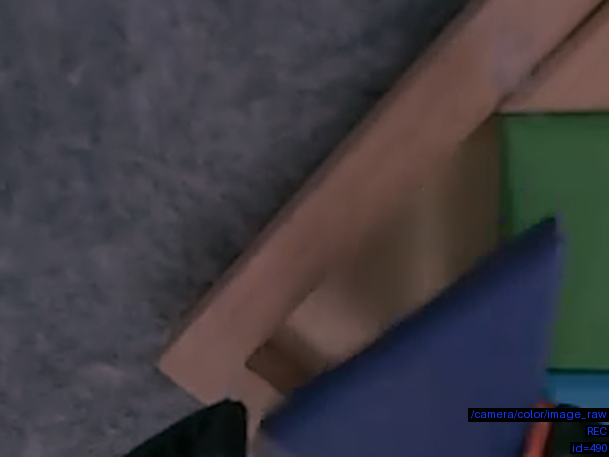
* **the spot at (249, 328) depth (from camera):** 133 mm
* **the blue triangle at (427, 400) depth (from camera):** 115 mm
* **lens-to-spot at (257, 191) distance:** 130 mm
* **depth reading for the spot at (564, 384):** 125 mm
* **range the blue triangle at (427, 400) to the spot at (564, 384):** 23 mm
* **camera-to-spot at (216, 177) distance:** 129 mm
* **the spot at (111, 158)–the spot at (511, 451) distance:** 67 mm
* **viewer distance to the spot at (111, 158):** 131 mm
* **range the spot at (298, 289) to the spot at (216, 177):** 19 mm
